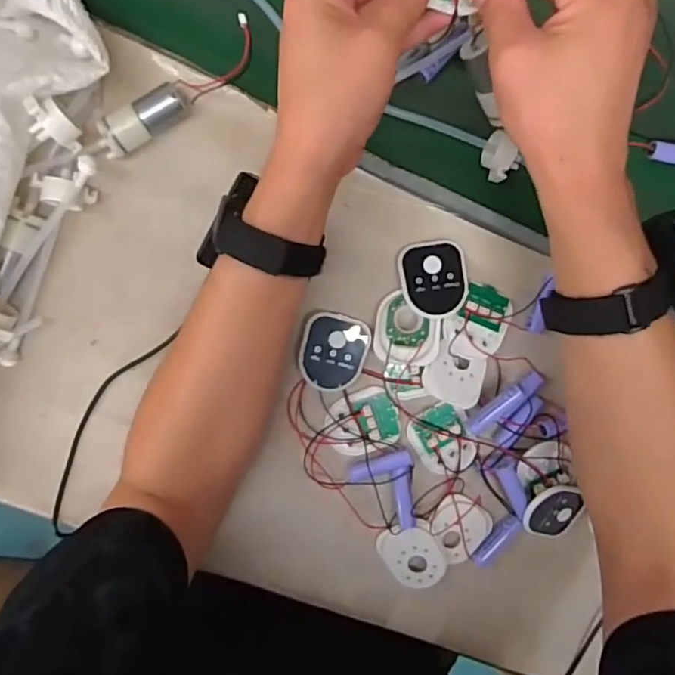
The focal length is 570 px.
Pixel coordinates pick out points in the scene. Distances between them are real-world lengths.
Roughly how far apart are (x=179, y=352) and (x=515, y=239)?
262 millimetres

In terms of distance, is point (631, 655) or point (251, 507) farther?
point (251, 507)

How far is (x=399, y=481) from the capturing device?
44.3 centimetres

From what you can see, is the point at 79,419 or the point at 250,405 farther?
the point at 79,419

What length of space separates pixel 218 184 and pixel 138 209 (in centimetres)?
6.0

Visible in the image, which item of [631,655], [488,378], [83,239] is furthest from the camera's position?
[488,378]

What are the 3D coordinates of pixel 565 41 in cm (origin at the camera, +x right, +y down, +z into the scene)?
(10.9, -14.2, 27.6)

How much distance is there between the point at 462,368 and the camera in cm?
44.4

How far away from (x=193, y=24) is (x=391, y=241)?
0.721 ft

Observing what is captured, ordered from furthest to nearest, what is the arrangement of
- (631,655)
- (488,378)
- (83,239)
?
(488,378) → (83,239) → (631,655)

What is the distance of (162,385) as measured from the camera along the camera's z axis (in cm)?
35.5

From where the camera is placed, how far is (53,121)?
360mm

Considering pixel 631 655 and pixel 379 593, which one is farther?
pixel 379 593

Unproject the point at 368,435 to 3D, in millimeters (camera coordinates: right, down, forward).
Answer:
(24, 76, 438)

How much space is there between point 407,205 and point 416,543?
26.5cm

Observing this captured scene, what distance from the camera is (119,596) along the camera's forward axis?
11.41 inches

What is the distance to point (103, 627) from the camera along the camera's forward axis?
27.5 centimetres

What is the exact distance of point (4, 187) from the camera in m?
0.347

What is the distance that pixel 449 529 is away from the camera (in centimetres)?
45.7

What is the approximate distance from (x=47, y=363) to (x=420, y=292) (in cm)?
28.1

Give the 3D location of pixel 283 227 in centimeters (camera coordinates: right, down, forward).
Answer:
(-3.1, -6.2, 32.3)

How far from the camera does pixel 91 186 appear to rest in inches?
15.68

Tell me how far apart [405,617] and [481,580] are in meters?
0.072
